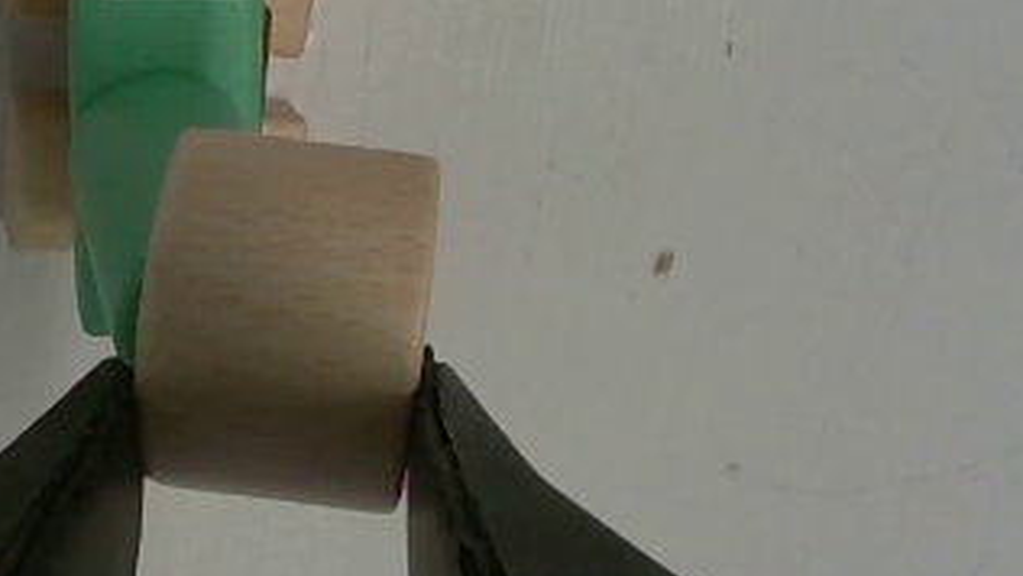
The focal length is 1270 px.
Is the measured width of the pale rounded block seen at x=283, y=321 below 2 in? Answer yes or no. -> yes
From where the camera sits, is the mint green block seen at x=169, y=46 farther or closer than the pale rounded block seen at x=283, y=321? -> farther
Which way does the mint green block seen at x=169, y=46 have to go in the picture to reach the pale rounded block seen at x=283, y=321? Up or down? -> down
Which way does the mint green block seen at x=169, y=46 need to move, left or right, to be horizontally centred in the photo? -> right
